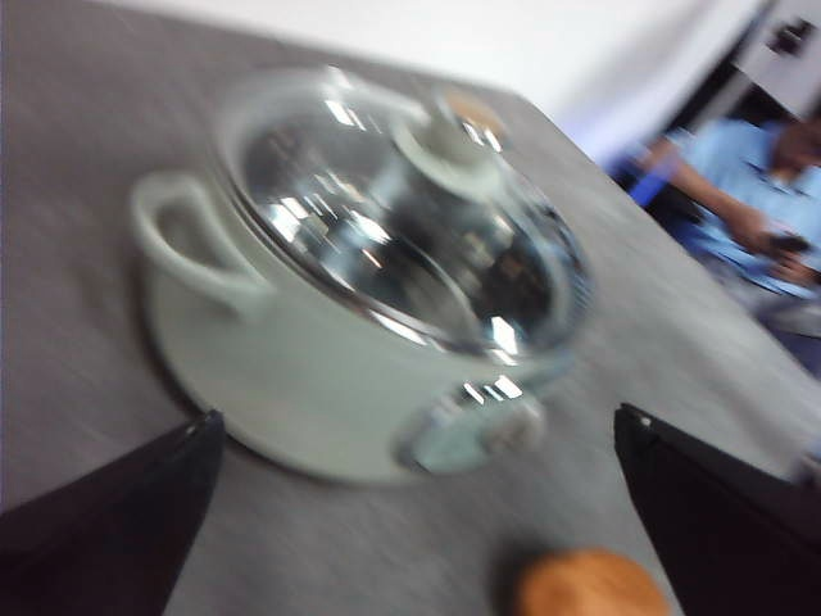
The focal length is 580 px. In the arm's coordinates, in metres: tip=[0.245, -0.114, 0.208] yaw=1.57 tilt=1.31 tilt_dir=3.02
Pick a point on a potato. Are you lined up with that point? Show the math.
Potato: pixel (590, 585)
Where the gripper would land if it went straight down: below the image
Offset right in the image ~ 0.171 m
Offset up in the image ~ 0.075 m
Image right, in the arm's axes = (cos(yaw), sin(yaw)) = (cos(1.57), sin(1.57)) = (0.001, 1.000)
Image up, in the arm's axes = (-sin(yaw), cos(yaw)) = (-1.000, 0.001)
Move = offset right * image right + offset up * image up = 0.171 * (0.001, 1.000) + 0.075 * (-1.000, 0.001) = (-0.075, 0.171) m
Goal = tip + move = (0.245, -0.114) + (-0.075, 0.171) = (0.170, 0.057) m
Distance to move = sqrt((-0.075)**2 + 0.171**2) = 0.187 m
Lined up (within 0.02 m)? 0.187 >= 0.02, so no
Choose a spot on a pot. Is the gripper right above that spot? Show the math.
Pot: pixel (322, 345)
Where the gripper would land if it went straight down: below the image
Offset right in the image ~ -0.013 m
Offset up in the image ~ 0.102 m
Image right, in the arm's axes = (cos(yaw), sin(yaw)) = (cos(1.57), sin(1.57)) = (0.001, 1.000)
Image up, in the arm's axes = (-sin(yaw), cos(yaw)) = (-1.000, 0.001)
Move = offset right * image right + offset up * image up = -0.013 * (0.001, 1.000) + 0.102 * (-1.000, 0.001) = (-0.102, -0.013) m
Goal = tip + move = (0.245, -0.114) + (-0.102, -0.013) = (0.143, -0.127) m
Distance to move = sqrt((-0.102)**2 + (-0.013)**2) = 0.103 m
Lined up (within 0.02 m)? 0.103 >= 0.02, so no
